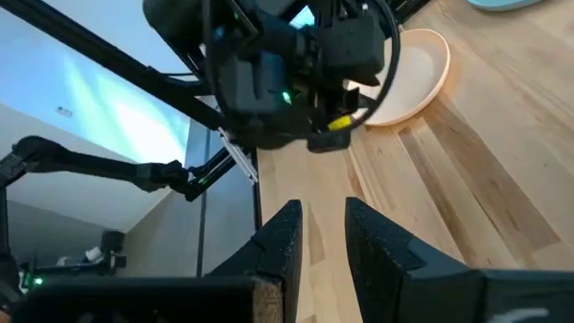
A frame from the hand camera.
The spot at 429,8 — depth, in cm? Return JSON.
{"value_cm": 55.6}
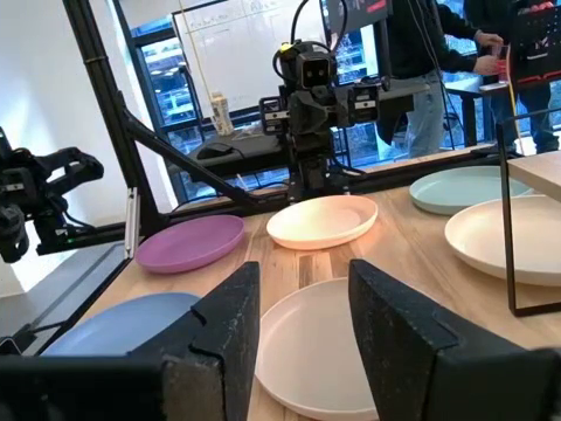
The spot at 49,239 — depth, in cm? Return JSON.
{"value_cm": 84.3}
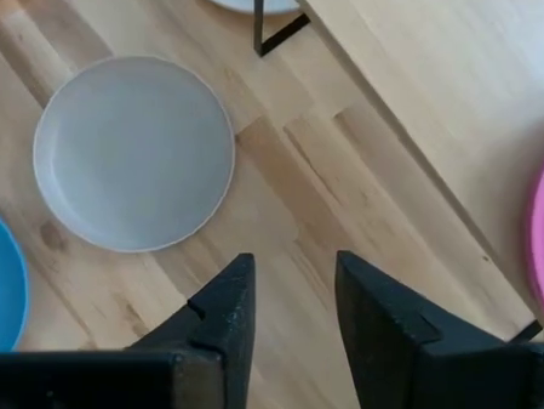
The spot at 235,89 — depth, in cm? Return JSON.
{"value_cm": 39.7}
